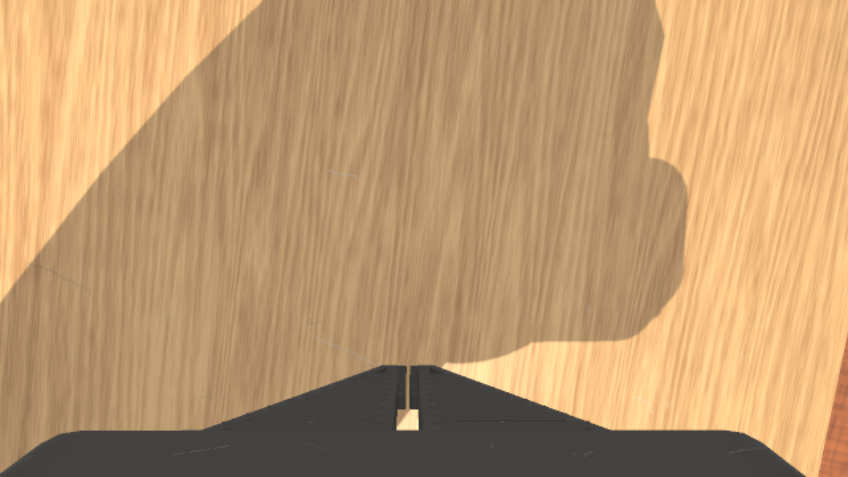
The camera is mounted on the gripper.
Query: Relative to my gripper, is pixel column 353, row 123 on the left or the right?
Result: Left.
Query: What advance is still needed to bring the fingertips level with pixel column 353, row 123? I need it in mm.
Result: 16 millimetres.
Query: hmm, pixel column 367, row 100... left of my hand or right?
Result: Left.
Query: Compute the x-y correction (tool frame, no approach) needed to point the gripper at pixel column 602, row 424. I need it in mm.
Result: Right by 61 millimetres; down by 24 millimetres.
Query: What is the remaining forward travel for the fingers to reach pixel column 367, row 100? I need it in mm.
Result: 16 millimetres.
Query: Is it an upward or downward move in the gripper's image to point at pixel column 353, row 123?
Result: Up.
